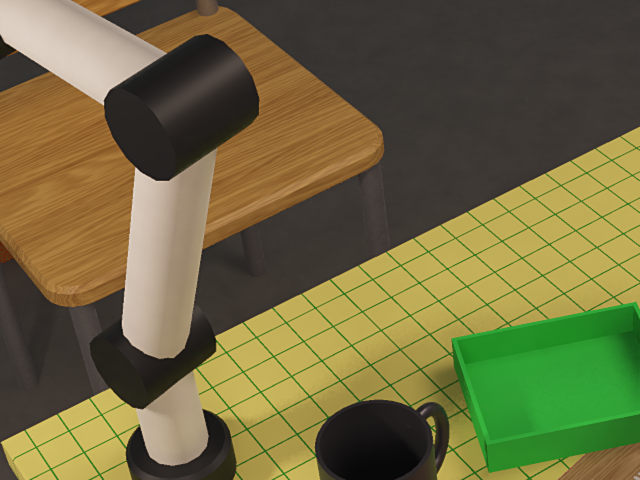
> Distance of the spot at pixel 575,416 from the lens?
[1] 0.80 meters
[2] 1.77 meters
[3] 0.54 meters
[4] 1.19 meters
[4]
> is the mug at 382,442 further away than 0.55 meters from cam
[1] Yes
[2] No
[1]
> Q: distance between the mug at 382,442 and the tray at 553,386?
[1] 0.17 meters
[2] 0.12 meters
[1]
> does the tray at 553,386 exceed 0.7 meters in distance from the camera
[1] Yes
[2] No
[1]
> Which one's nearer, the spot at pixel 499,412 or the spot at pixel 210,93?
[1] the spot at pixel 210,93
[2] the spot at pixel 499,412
[1]
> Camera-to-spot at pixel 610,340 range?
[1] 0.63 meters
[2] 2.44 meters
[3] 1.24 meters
[3]
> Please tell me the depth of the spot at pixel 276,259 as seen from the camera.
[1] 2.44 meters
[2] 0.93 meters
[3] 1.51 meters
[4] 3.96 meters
[1]
